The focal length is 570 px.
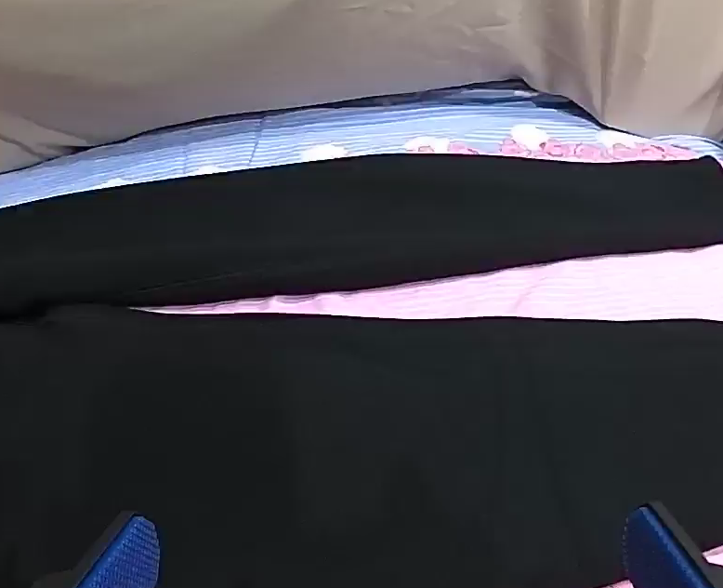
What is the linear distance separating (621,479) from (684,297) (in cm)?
16.8

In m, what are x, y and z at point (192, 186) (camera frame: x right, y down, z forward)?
(-0.133, -0.086, 0.435)

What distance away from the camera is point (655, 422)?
235 millimetres

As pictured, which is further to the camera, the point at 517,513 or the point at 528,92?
the point at 528,92

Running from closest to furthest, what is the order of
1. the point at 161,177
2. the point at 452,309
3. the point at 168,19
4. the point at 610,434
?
1. the point at 610,434
2. the point at 452,309
3. the point at 168,19
4. the point at 161,177

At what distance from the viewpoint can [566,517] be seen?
20.2cm

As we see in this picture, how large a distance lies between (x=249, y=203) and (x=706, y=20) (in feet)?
1.48

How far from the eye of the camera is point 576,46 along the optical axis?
0.47 m

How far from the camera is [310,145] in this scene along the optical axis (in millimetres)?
505

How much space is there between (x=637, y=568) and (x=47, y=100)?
551mm

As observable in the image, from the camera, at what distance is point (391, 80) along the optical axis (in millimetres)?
511

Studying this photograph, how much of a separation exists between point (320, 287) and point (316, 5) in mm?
245

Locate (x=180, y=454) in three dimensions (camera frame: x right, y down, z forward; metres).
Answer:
(-0.079, 0.068, 0.231)

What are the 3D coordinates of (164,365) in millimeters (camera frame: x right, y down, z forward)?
(-99, 34, 274)

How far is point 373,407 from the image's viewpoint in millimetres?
251

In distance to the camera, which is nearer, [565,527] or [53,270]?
[565,527]

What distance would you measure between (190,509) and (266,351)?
0.303 feet

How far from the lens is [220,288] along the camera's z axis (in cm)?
33.3

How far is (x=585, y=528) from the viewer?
197mm

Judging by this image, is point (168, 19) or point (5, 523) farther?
point (168, 19)

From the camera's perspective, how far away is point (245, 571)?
190 mm

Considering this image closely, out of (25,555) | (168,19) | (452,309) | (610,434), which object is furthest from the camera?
(168,19)

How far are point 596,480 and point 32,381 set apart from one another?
11.03 inches
